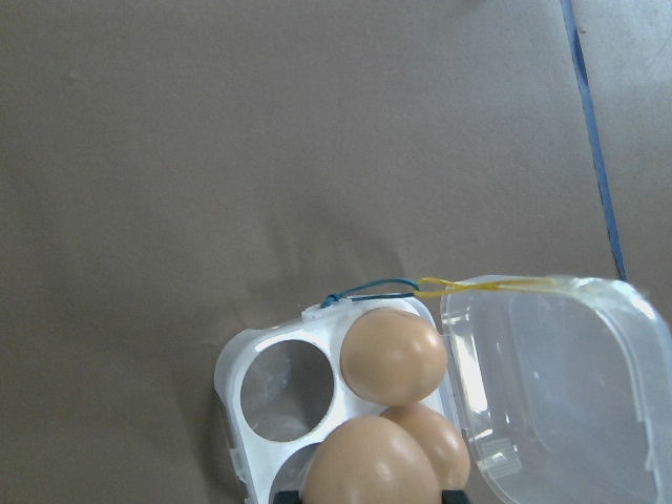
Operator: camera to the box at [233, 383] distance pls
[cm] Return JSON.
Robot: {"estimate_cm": 19.5}
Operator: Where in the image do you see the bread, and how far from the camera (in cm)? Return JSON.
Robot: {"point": null, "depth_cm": null}
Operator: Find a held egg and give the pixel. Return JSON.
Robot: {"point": [370, 464]}
